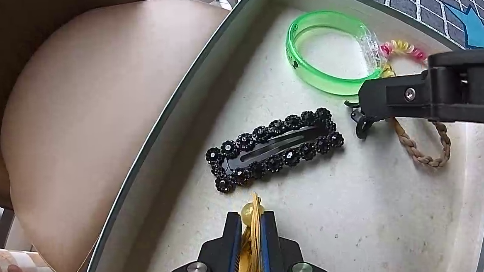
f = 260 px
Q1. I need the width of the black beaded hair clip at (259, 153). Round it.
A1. approx. 3 centimeters

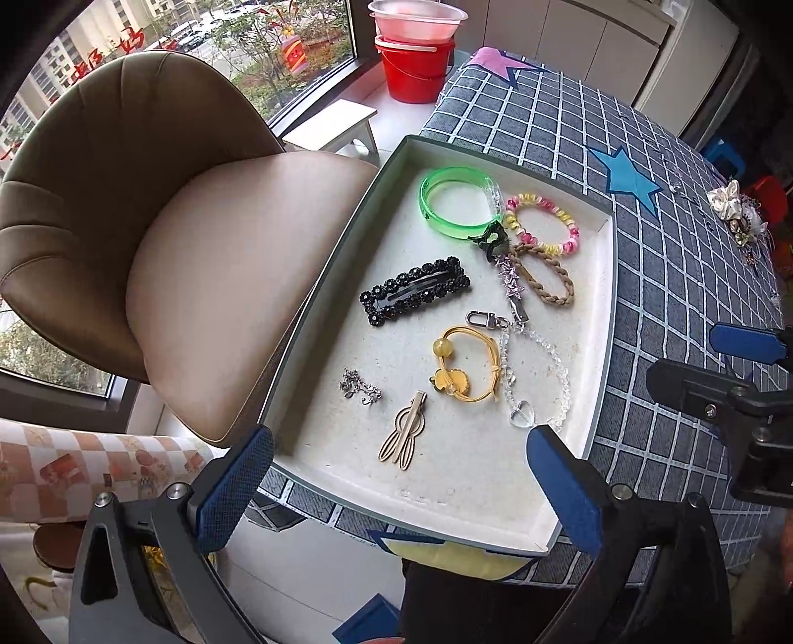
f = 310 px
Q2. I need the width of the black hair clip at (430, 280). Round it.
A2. approx. 3 centimeters

